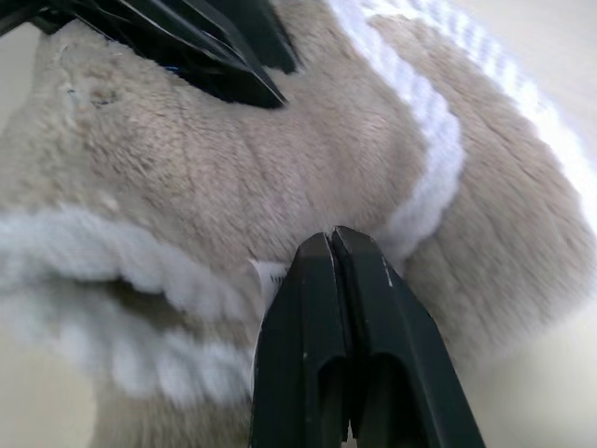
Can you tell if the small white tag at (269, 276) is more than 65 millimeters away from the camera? Yes
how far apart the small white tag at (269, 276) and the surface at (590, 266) That's roughly 72 millimeters.
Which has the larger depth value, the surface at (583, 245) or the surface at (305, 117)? I think the surface at (305, 117).
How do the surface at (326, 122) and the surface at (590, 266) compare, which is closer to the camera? It's the surface at (590, 266).
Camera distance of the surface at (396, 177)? I'd say 95 millimeters.
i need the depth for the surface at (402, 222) Around 91 millimeters.
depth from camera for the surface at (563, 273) 82 millimeters or so.
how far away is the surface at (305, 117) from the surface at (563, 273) Around 75 millimeters.
